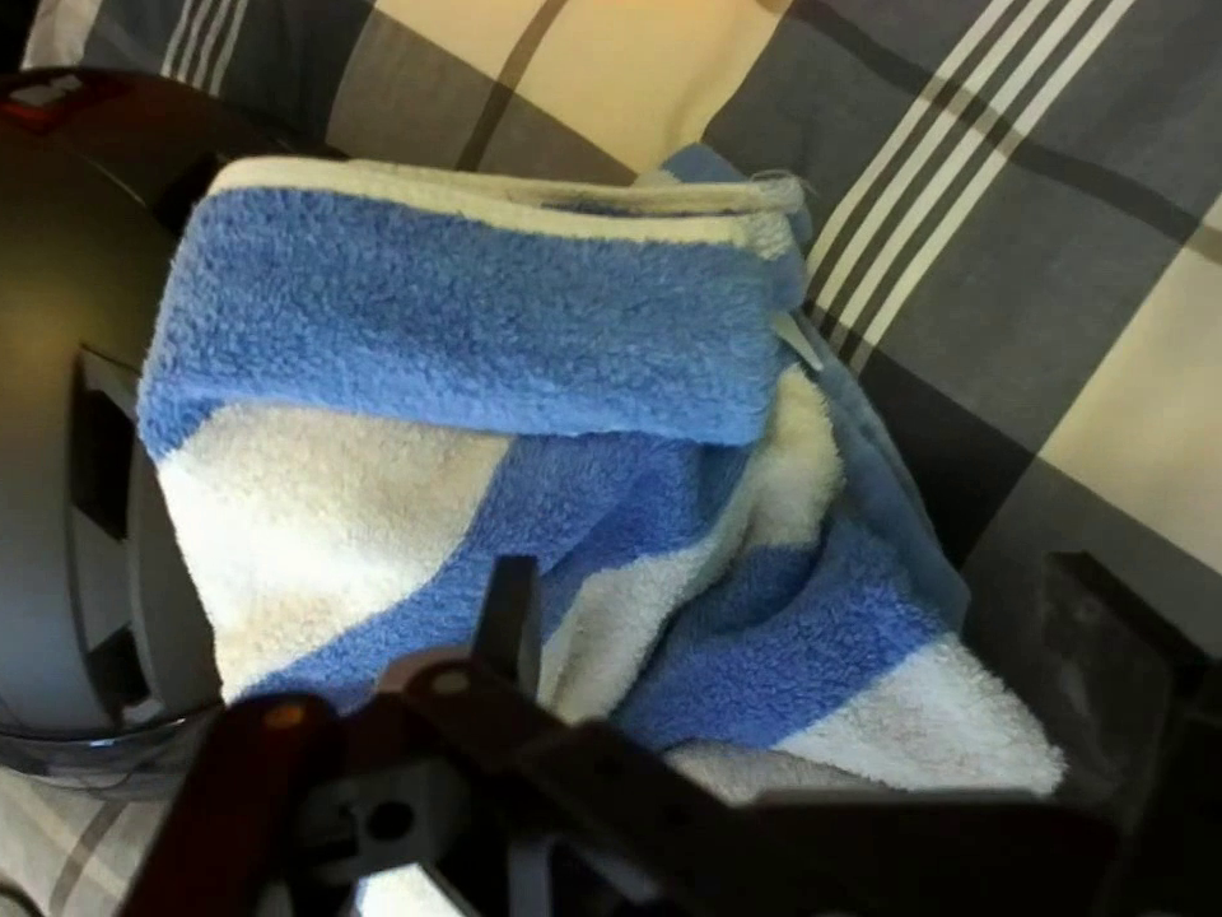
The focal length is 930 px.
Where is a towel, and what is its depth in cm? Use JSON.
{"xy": [486, 367], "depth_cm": 20.8}
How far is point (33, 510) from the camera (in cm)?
27.1
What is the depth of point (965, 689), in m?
0.247
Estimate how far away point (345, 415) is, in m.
0.235
